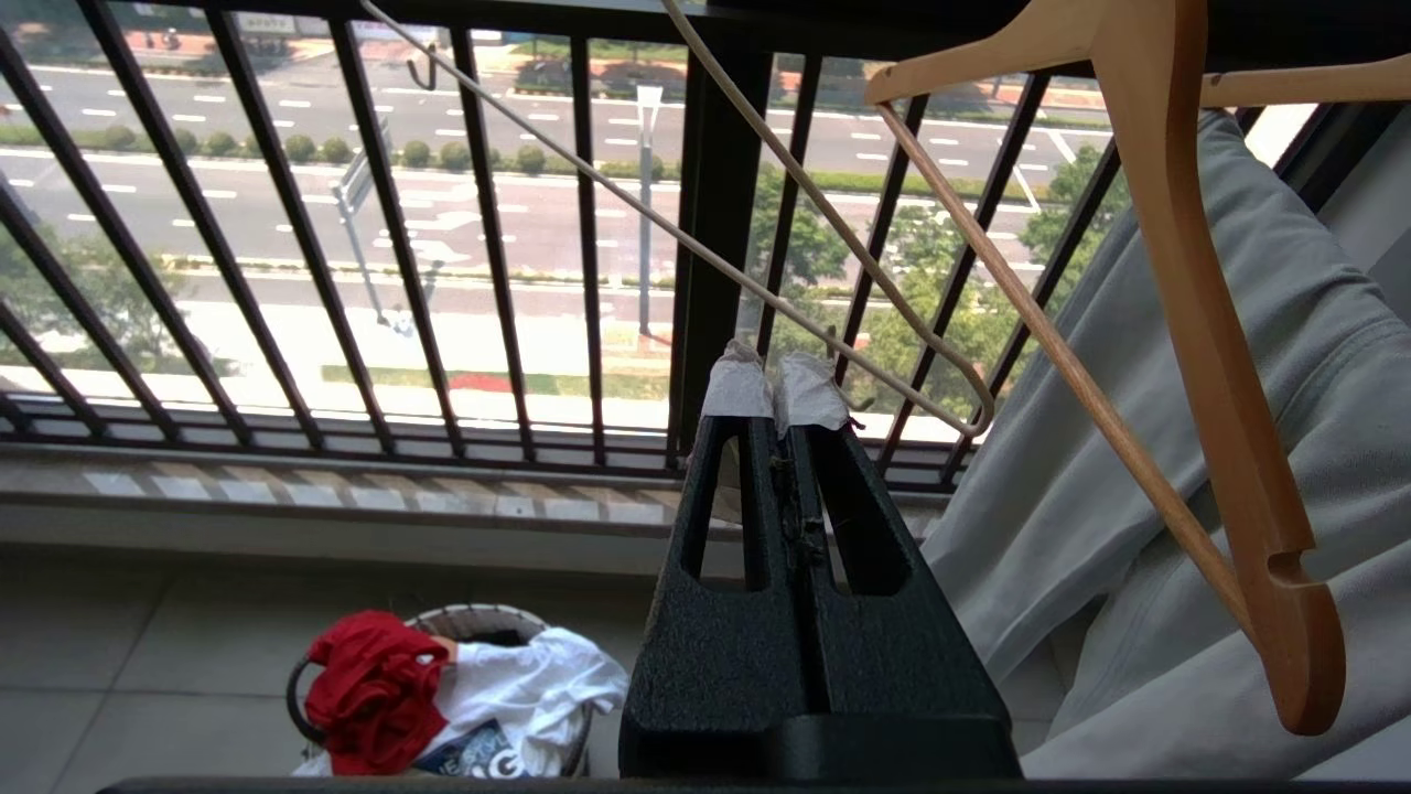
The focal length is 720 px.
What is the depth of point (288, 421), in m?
1.294
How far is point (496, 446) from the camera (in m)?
1.293
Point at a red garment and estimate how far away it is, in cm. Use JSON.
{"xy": [369, 707], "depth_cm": 92.2}
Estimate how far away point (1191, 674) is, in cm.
42.9
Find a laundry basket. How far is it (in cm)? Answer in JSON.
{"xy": [497, 624], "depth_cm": 111.2}
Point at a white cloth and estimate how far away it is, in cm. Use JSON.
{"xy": [516, 690], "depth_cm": 100.0}
